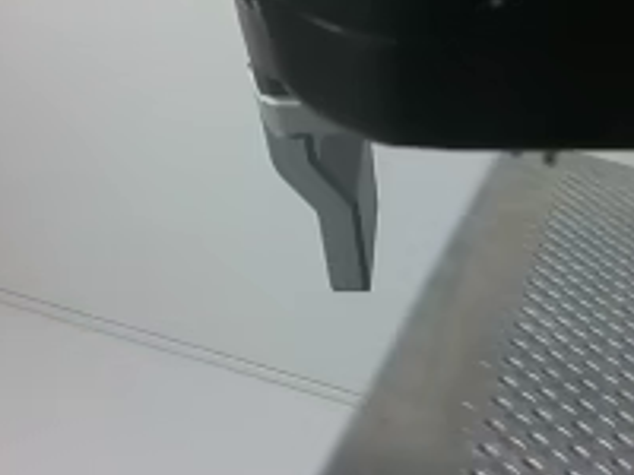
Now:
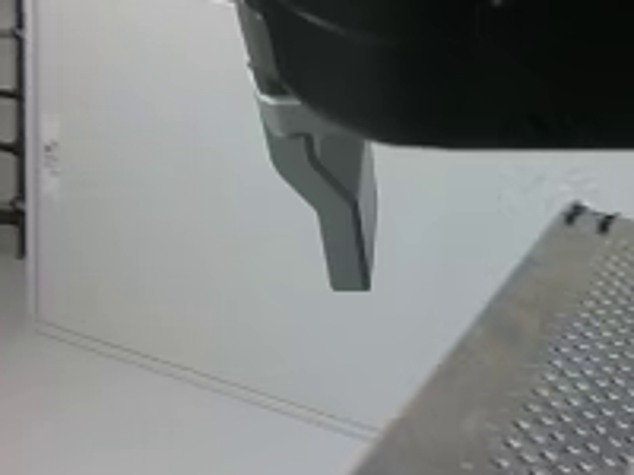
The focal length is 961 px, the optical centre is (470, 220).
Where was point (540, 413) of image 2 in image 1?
[529, 349]
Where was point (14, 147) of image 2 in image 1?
out of view
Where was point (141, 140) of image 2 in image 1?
[17, 63]
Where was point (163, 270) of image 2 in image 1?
[44, 205]
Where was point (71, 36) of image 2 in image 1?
out of view
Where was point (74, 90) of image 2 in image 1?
out of view
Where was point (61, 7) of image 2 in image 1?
out of view
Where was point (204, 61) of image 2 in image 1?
out of view
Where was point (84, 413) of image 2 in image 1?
out of view
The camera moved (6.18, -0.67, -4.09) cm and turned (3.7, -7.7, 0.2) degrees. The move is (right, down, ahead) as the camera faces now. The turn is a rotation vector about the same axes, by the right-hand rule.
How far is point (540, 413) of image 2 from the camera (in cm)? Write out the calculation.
Match in image 1: (529, 349)
Lens distortion: small
Corrected for the turn = (529, 349) rotated by (-3.7, 7.7, -0.2) degrees = (663, 415)
Parallax in x = 663 - 540 = 123 px
Pixels from centre = 663 - 470 = 193 px
Depth = (focal length · move right - pixels from centre · move ahead) / parallax = (961 · 6.18 - 193 · (-4.09)) / 123 = (5938.98 - (-789.37)) / 123 = 6728.35 / 123 = 54.7 cm
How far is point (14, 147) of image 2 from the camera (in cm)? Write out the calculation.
Match in image 1: out of view, so can't triangulate
Estimated depth ≈ 191.3 cm
